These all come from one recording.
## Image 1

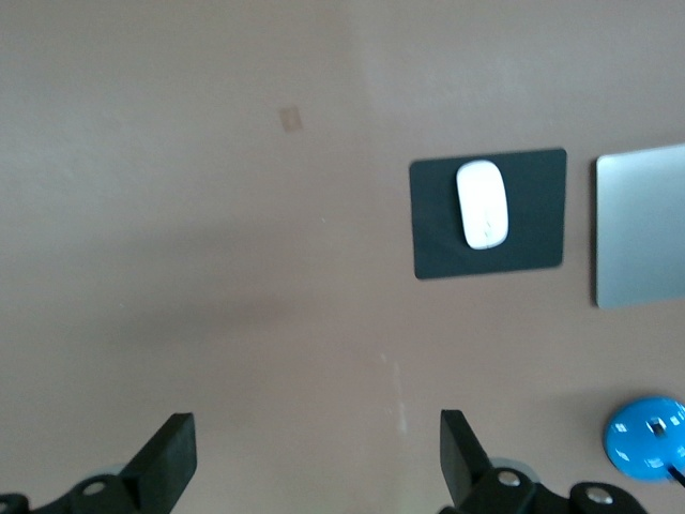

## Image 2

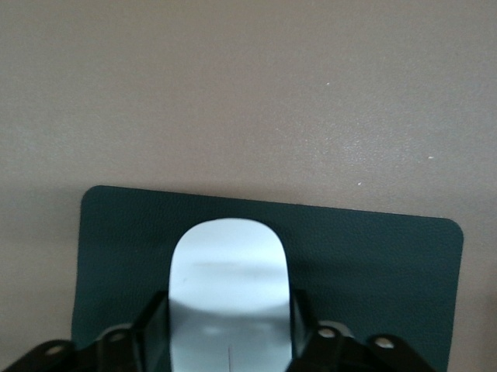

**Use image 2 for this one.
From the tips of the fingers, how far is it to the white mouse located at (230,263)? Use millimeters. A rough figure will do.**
33

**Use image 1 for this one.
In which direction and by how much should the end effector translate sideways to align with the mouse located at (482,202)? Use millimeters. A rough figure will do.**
right by 186

